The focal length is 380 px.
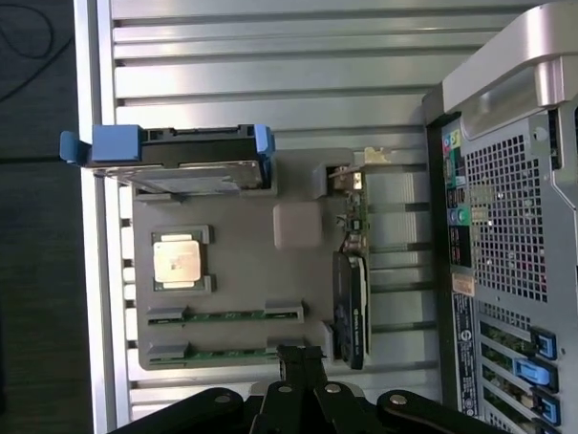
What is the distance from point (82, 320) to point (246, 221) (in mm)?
1068

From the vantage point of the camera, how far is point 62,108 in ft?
3.935

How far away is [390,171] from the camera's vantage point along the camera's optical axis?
38.5 cm

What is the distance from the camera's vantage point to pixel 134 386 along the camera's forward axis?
36.7cm

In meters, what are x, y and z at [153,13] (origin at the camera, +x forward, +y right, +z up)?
(0.373, -0.136, 0.204)

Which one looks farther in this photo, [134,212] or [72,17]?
[72,17]

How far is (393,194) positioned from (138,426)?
33.6cm

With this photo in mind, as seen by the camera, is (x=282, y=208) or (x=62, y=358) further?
(x=62, y=358)

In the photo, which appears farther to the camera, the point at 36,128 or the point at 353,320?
the point at 36,128

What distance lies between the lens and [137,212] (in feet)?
1.177

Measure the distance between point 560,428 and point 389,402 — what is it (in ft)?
0.694

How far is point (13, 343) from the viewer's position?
45.91 inches

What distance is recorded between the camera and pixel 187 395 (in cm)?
36.7

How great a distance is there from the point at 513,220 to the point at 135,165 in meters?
0.253

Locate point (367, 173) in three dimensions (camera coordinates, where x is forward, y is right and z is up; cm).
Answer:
(38.1, 7.9, 4.4)

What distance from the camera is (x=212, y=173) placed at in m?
0.241

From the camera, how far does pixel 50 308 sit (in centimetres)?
117.1
